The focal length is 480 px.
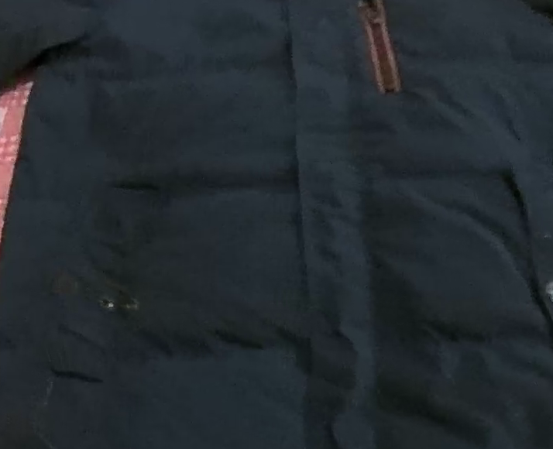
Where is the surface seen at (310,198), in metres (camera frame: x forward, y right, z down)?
(0.401, 0.027, -0.021)

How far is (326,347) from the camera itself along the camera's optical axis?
1.153 ft

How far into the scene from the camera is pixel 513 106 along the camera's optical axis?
437 mm

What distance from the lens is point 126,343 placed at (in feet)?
1.154

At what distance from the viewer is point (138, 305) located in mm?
363

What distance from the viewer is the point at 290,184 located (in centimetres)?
40.5

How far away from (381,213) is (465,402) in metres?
0.162

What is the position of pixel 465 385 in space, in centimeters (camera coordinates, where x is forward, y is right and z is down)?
(32.6, 13.8, 11.2)

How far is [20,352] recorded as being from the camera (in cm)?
34.0

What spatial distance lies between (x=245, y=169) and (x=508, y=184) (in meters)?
0.228

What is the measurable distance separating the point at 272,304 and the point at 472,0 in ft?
1.388

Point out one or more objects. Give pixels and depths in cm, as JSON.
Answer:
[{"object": "dark navy padded jacket", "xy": [327, 200], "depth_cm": 40.3}]

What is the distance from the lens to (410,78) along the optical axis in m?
0.457

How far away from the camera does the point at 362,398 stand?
33.0 cm

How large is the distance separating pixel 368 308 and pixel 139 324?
173 millimetres
